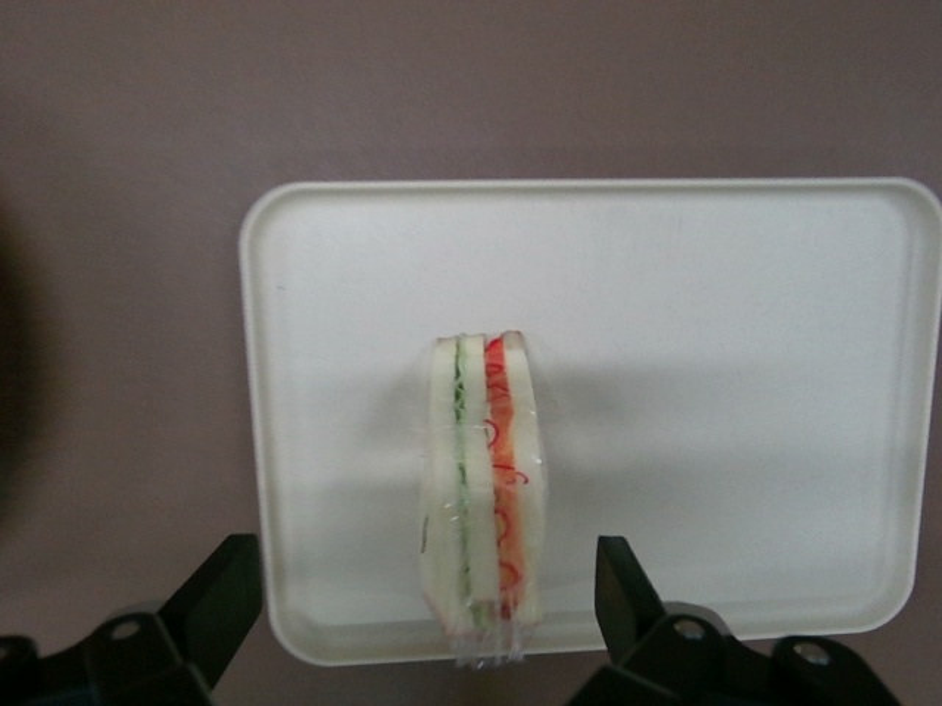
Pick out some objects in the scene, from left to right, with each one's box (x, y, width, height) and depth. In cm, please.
white plastic tray: [241, 179, 701, 484], 32.4 cm
wrapped sandwich: [421, 331, 125, 335], 24.3 cm

